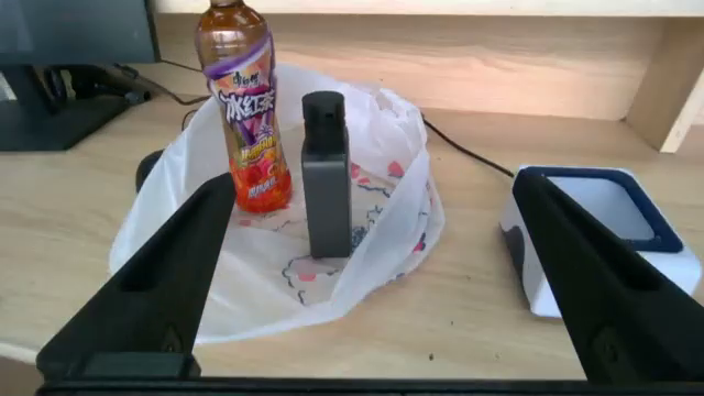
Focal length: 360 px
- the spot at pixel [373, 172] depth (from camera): 47.2 centimeters
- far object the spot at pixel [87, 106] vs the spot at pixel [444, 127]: the spot at pixel [87, 106]
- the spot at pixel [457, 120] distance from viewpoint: 60.9 centimeters
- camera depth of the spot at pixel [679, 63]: 47.8 centimeters
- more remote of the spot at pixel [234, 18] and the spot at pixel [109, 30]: the spot at pixel [109, 30]
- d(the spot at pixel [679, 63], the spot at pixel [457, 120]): 29.0 centimeters
